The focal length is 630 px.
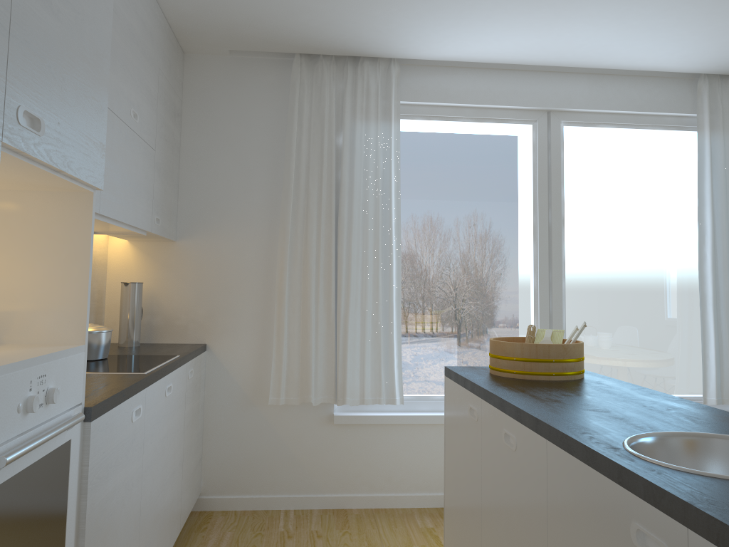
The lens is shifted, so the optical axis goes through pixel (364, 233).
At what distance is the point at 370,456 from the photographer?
375 cm

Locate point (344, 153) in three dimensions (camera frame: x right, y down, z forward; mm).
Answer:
(-118, -484, 3802)

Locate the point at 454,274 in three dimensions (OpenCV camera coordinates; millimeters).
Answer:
(569, 258, 3982)

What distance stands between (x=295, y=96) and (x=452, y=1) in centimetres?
115

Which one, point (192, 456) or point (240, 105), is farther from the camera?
point (240, 105)

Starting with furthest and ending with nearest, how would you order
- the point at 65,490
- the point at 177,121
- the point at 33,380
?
the point at 177,121 > the point at 65,490 > the point at 33,380

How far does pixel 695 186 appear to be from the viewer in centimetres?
418

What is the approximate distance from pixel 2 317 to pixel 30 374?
1.38ft

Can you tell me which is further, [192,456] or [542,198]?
[542,198]

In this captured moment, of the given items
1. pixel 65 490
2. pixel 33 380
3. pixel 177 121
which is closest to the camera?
pixel 33 380

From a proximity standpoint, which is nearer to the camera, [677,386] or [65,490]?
[65,490]

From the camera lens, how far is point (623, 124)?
13.6ft

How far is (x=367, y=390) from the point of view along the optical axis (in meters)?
3.65

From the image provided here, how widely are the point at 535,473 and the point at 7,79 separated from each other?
155 centimetres

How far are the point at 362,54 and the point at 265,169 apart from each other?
0.91 meters

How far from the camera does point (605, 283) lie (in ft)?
13.3

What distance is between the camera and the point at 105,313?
3.68m

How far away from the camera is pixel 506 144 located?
409cm

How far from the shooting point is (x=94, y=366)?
2.57 meters

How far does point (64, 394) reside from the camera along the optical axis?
62.3 inches

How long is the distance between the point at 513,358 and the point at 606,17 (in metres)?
1.91

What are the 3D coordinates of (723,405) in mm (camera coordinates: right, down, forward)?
(2300, 1100, 4035)

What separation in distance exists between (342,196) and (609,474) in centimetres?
266
